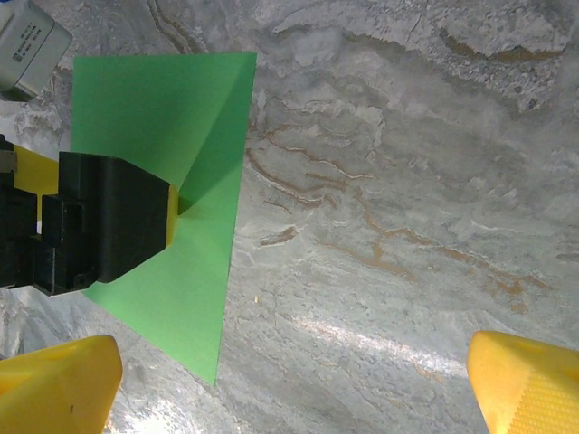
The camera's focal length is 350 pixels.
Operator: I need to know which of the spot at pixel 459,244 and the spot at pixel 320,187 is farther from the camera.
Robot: The spot at pixel 320,187.
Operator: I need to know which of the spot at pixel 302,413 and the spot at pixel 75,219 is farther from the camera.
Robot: The spot at pixel 302,413.
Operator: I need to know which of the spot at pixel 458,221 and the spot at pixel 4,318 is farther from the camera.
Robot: The spot at pixel 4,318.
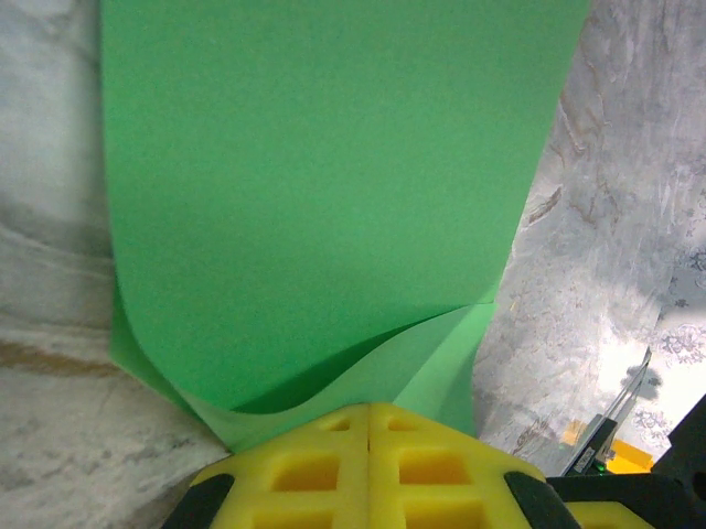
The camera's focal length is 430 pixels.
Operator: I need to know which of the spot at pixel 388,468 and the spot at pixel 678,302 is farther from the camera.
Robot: The spot at pixel 678,302.
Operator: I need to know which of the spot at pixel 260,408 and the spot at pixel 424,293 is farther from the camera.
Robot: The spot at pixel 424,293.
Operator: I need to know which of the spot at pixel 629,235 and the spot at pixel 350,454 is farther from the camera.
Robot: The spot at pixel 629,235.
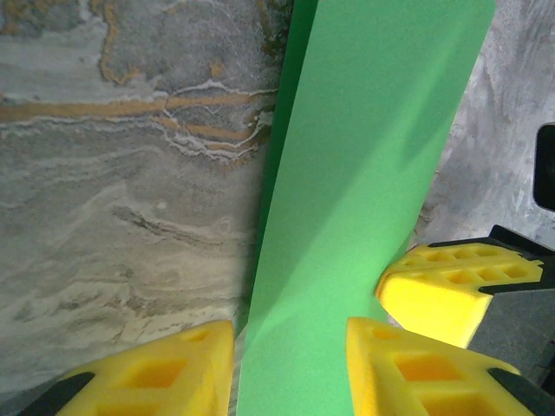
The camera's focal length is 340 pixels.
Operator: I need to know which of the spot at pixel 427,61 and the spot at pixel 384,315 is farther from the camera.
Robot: The spot at pixel 384,315.
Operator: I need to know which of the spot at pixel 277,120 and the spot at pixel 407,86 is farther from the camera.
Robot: The spot at pixel 407,86.
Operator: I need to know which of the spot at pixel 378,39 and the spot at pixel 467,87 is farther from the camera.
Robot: The spot at pixel 467,87.
